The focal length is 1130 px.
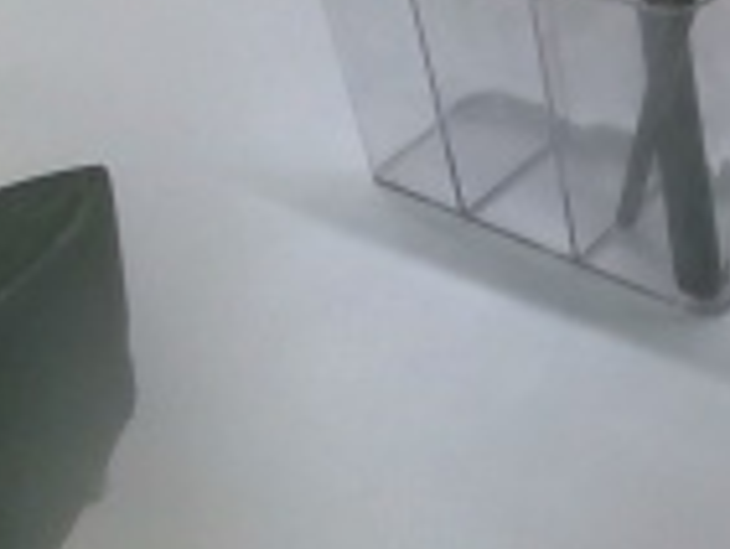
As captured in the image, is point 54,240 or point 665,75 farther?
point 665,75

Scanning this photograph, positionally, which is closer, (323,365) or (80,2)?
(323,365)

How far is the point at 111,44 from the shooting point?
464 millimetres

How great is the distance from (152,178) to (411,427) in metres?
0.152

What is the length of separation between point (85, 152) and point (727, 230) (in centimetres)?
23.3

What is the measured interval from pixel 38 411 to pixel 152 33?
0.402m

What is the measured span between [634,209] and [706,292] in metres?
0.027

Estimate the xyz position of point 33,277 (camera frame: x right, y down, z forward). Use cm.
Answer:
(-2.2, 0.0, 8.1)

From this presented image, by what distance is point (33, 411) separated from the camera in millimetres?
82

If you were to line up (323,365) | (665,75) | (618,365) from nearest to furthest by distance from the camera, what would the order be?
(665,75) → (618,365) → (323,365)

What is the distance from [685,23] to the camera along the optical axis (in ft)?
0.705

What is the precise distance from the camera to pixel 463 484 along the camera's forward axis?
9.77 inches

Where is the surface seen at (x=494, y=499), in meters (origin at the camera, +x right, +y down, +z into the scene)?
(0.028, 0.047, 0.243)

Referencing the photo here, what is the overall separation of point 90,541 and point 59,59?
25.2cm

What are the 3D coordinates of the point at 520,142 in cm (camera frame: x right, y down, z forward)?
(3.9, -3.3, 27.8)

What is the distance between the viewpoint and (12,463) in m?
0.081

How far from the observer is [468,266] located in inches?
11.95

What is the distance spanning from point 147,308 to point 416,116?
9.0cm

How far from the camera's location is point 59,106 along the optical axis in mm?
433

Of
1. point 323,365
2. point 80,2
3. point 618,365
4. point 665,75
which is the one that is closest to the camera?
point 665,75

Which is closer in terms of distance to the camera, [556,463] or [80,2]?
[556,463]

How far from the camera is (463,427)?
26.0 centimetres

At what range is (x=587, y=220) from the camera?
27.6cm
